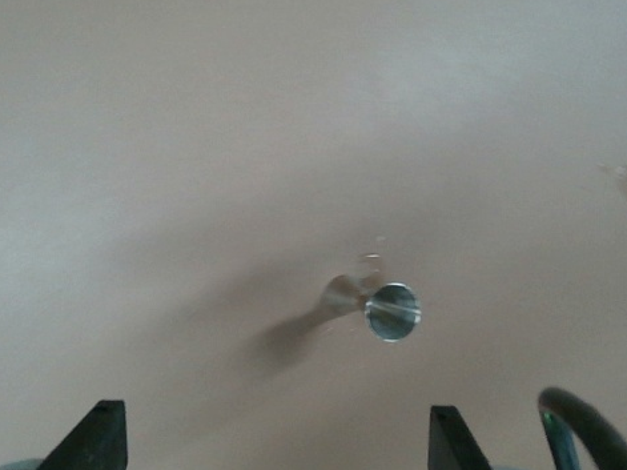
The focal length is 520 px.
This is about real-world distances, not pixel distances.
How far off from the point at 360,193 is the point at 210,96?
17.9cm

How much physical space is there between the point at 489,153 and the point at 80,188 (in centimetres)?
43.2

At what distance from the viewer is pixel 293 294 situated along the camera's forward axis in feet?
1.71

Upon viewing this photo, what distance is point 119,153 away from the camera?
471 millimetres

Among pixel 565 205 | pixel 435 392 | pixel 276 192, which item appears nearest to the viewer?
pixel 276 192

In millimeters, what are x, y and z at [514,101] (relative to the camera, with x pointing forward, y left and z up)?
(598, -233, 155)

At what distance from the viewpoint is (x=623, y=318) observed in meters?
0.65

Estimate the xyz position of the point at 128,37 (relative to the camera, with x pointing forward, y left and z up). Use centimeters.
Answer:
(47.2, 17.0, 18.1)

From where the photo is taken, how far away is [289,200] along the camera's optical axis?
20.45 inches

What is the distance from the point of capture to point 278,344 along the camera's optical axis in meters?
0.52

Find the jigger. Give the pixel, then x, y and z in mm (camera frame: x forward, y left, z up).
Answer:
[389,312], at (445, -65, -67)

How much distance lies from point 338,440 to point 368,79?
38.0 cm

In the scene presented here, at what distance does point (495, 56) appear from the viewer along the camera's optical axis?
590mm

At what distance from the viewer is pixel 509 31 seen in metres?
0.59

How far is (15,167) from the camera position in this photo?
1.462ft

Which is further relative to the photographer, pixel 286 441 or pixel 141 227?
pixel 286 441

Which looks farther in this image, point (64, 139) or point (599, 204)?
point (599, 204)

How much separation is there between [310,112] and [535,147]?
279 millimetres
